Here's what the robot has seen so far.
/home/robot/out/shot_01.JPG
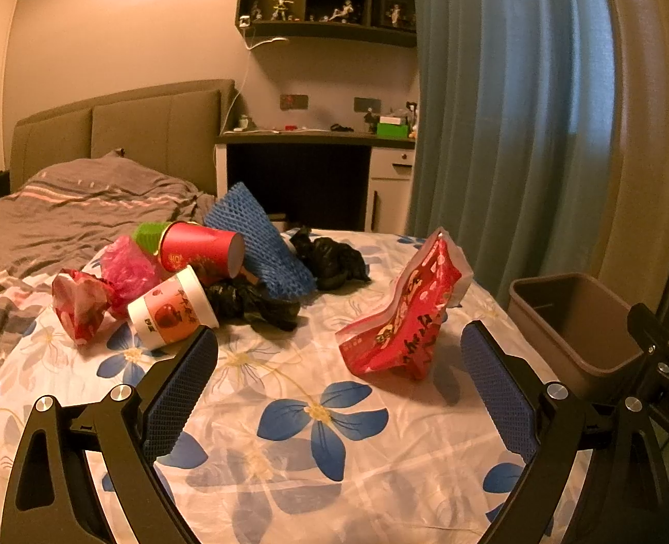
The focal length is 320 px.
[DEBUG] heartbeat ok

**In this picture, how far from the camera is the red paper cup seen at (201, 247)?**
approx. 12.5 in

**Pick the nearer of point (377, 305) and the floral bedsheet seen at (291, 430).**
the floral bedsheet seen at (291, 430)

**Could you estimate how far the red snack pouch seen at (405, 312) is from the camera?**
approx. 9.8 in

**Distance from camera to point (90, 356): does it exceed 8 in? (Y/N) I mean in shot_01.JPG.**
Y

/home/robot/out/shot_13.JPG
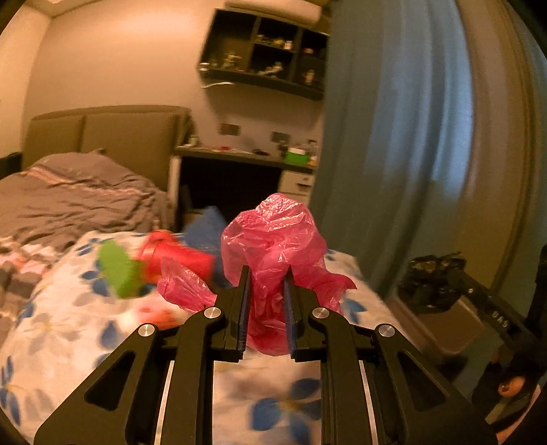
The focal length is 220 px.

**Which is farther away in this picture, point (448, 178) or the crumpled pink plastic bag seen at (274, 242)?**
point (448, 178)

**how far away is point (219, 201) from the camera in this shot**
approx. 64.9 in

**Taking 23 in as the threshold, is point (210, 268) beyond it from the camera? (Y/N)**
N

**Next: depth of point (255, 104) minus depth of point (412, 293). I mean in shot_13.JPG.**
approx. 57.6 in

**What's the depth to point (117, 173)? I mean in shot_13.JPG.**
approx. 46.1 in

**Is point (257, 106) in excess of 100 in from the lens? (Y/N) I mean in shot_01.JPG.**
N

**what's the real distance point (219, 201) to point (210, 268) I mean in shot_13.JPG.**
approx. 57.1 in

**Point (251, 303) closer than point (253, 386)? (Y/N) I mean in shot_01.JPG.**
N

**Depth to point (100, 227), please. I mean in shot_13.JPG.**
approx. 27.0 in

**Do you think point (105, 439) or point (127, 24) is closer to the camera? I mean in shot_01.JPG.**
point (105, 439)

